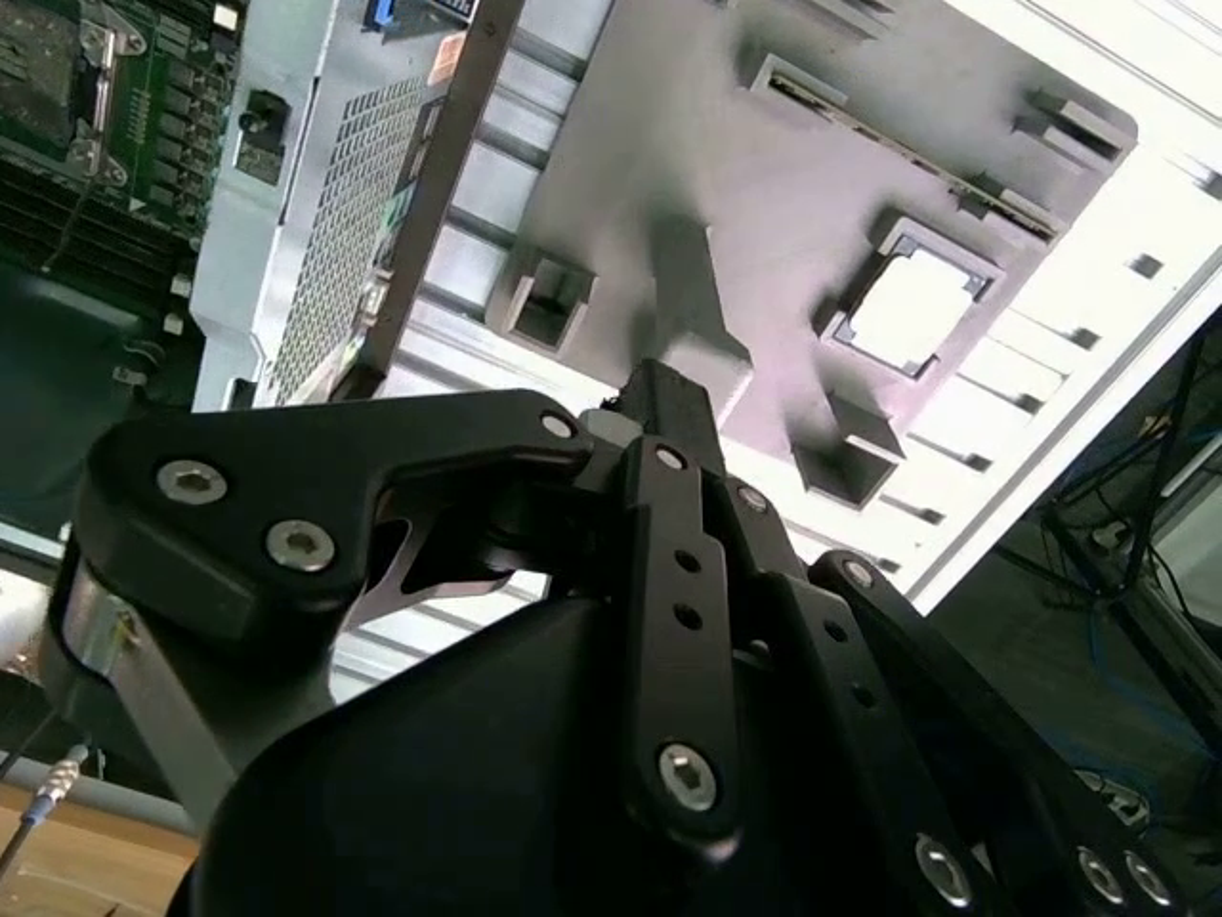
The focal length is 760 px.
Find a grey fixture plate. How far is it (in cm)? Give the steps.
Position in the image: (669, 134)
Edges: (575, 103), (1010, 298)
Size in pixels = √((1010 − 575)² + (298 − 103)²) = 477 px
True size ≈ 21.6 cm
Distance from the camera = focal length × true size / size in pixels = 760 × 21.6 / 477 = 34.4 cm
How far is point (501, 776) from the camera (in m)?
0.065
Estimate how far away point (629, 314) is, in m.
0.360
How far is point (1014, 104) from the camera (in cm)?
30.6
